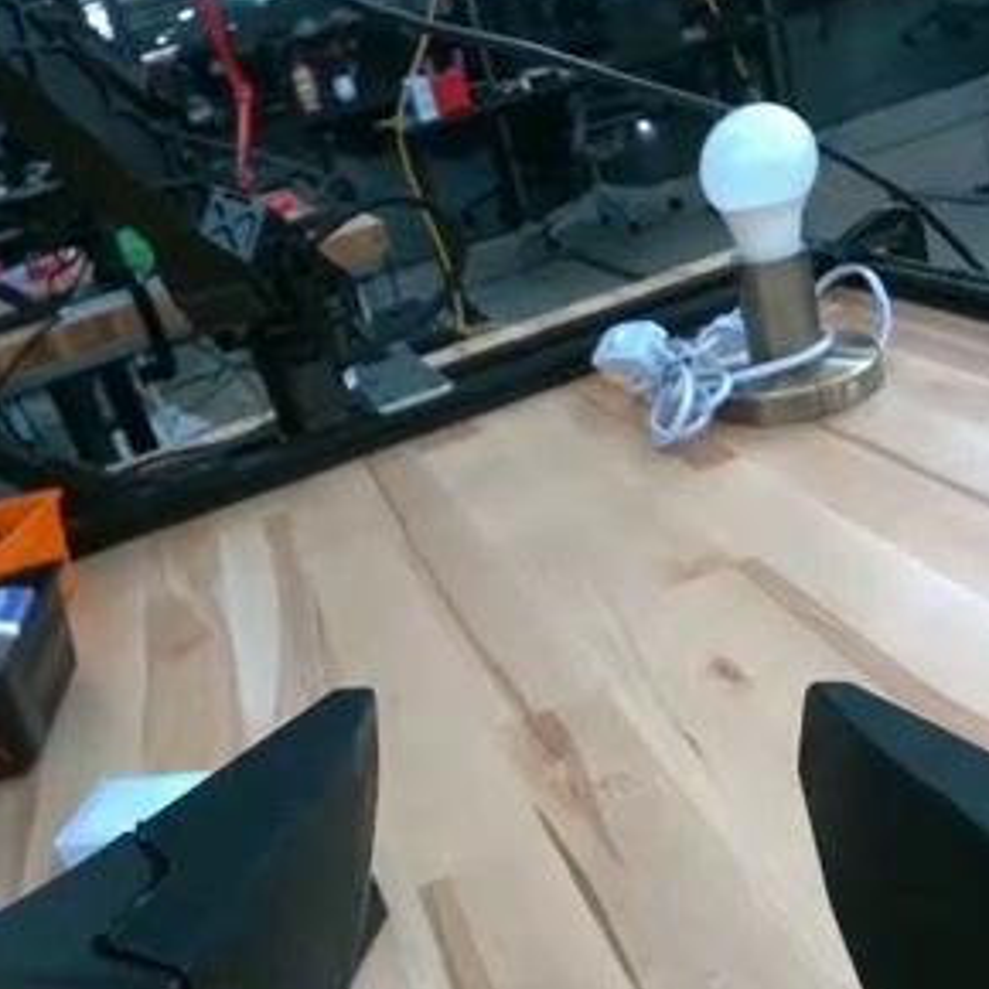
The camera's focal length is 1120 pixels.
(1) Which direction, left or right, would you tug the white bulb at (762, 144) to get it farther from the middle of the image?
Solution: Right
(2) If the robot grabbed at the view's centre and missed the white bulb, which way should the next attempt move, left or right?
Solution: Right
